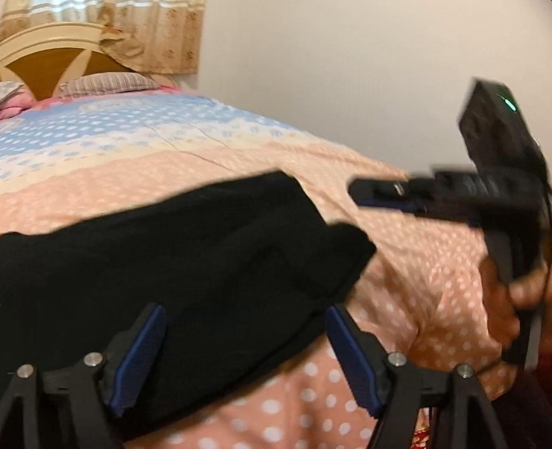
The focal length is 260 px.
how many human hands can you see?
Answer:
one
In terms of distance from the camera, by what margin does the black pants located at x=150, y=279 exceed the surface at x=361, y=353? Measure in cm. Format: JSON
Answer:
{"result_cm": 6.0}
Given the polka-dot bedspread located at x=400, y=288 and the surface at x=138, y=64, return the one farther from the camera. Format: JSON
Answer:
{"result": "surface at x=138, y=64"}
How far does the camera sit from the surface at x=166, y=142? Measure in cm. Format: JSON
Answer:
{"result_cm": 47.6}
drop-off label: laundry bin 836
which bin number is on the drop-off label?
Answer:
836
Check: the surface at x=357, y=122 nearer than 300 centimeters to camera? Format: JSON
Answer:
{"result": true}
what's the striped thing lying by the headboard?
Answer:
a pillow
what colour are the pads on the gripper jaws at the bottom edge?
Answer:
blue
